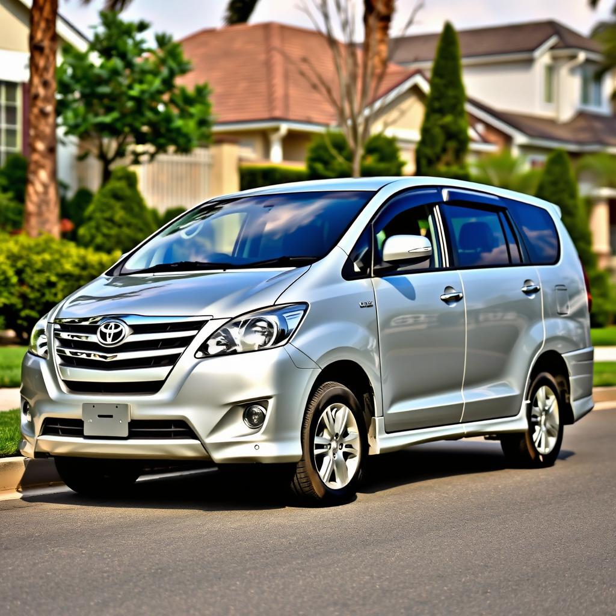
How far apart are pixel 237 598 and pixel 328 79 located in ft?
113

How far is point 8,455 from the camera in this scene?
8.89 m

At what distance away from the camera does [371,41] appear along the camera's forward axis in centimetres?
2280

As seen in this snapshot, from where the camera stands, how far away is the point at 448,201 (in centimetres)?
917

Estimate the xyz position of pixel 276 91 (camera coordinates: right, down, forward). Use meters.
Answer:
(-0.91, -6.24, 36.62)

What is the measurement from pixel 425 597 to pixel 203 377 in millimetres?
2110

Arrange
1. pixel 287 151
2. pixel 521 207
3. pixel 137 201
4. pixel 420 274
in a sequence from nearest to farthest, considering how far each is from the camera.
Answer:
1. pixel 420 274
2. pixel 521 207
3. pixel 137 201
4. pixel 287 151

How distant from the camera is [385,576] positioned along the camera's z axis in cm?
595

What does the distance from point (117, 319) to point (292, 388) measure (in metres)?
1.10

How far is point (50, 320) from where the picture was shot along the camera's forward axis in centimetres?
779

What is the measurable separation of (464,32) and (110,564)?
51.9 meters

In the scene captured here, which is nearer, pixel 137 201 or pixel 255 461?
pixel 255 461

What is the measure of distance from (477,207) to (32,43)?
37.0ft

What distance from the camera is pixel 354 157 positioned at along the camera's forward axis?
21656 millimetres

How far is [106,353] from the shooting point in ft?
24.2

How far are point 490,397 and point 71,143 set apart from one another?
57.1ft

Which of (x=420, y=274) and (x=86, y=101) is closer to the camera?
(x=420, y=274)

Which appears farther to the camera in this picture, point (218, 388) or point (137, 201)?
point (137, 201)

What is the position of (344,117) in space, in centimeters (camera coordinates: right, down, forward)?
(63, -329, 2189)

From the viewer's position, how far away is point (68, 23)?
24.9m

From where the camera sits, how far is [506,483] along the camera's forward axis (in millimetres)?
9141

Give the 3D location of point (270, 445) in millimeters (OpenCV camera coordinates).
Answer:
(-214, 781, 7215)

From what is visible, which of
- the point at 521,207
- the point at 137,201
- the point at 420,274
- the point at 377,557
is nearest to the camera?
the point at 377,557
